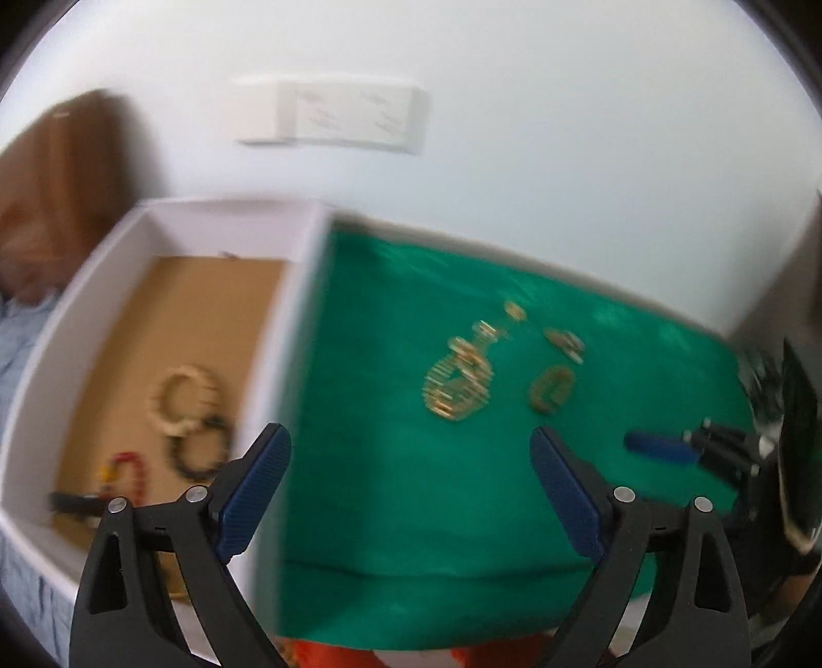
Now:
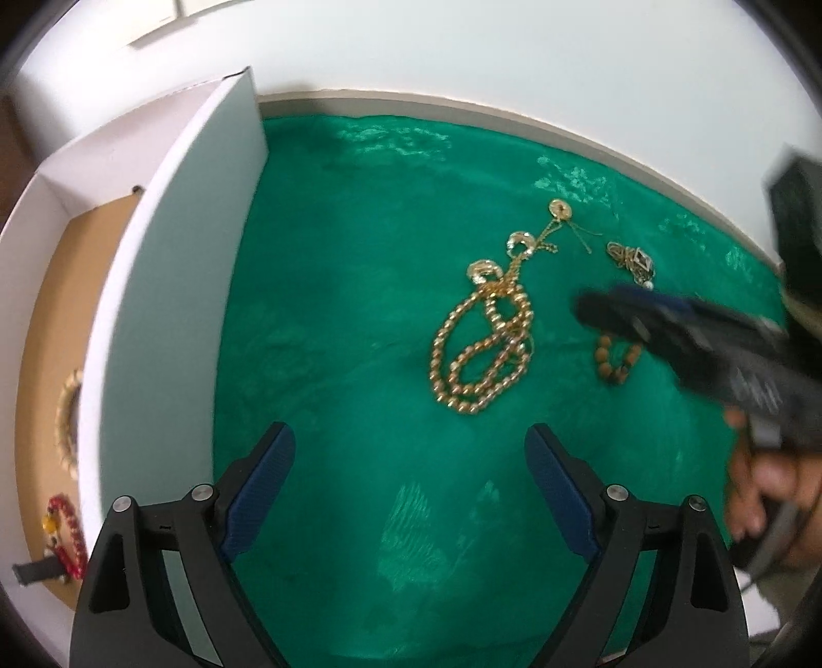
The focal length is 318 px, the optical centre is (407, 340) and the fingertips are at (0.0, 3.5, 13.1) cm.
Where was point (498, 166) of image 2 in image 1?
[478, 282]
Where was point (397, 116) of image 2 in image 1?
[415, 246]
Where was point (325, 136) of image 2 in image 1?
[370, 253]
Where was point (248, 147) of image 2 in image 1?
[329, 254]
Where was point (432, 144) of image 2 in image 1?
[436, 266]
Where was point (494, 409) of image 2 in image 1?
[468, 422]
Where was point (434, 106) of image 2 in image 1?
[439, 240]
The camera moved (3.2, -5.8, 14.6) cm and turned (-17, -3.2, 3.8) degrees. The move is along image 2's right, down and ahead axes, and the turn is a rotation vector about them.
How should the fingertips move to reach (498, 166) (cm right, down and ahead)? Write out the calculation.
Match in image 1: (478, 282)
Lens distortion: too large to triangulate
Depth ≈ 24.8 cm
Right of the camera ≈ 8.2 cm
Down from the camera ≈ -15.8 cm
Offset = (right, down, depth) − fingertips = (8.2, -15.8, 24.8) − (0.0, 3.5, 13.1) = (8.2, -19.3, 11.7) cm
Would closing now pinch that exact spot? no
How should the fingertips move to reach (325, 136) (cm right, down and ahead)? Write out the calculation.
Match in image 1: (370, 253)
Lens distortion: too large to triangulate
Depth ≈ 23.5 cm
Right of the camera ≈ -7.3 cm
Down from the camera ≈ -18.3 cm
Offset = (right, down, depth) − fingertips = (-7.3, -18.3, 23.5) − (0.0, 3.5, 13.1) = (-7.3, -21.8, 10.4) cm
Would closing now pinch that exact spot? no
